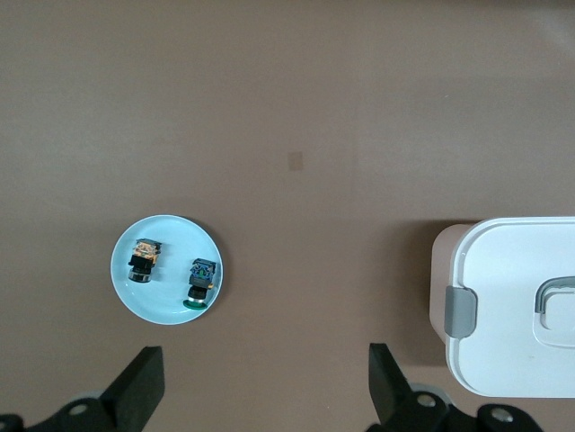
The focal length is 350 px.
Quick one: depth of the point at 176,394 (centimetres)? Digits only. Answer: 60.9
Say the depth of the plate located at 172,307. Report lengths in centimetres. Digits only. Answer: 58.8
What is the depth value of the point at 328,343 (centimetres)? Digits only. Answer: 60.0
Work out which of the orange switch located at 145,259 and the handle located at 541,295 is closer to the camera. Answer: handle
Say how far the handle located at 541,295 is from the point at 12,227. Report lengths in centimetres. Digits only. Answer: 80.1
